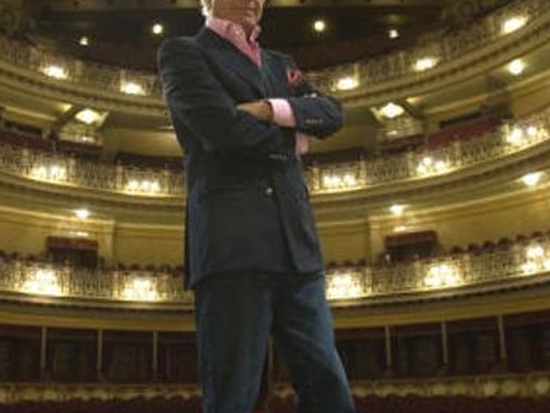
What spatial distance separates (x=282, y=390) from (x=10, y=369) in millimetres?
6749

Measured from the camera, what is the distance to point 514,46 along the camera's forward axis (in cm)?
1715

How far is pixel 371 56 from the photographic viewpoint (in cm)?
2174

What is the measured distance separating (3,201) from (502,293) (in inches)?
479

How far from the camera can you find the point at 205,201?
1.69 metres

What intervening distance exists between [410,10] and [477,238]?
25.0ft

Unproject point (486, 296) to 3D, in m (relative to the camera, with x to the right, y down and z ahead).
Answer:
(4.72, 2.02, 16.05)

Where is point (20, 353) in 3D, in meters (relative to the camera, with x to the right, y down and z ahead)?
(-6.40, 3.69, 17.21)

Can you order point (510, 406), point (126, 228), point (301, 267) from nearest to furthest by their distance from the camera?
point (301, 267)
point (510, 406)
point (126, 228)

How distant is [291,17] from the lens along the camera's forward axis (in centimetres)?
2250

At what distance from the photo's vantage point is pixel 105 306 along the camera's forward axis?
16764mm

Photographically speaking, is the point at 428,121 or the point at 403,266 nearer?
the point at 403,266

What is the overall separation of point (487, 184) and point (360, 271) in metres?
3.66

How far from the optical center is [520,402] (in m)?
10.4

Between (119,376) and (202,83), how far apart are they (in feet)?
57.6

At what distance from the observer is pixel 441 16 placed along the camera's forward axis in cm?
2139

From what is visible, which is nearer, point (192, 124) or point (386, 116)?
point (192, 124)

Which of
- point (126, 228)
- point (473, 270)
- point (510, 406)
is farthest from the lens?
point (126, 228)

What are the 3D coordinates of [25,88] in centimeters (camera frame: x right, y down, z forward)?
(-646, -304, 1781)

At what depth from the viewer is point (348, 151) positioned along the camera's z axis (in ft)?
68.2

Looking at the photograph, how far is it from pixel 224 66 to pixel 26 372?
1701 cm

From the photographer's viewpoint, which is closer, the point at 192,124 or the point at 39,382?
the point at 192,124

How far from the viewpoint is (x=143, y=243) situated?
65.6 ft
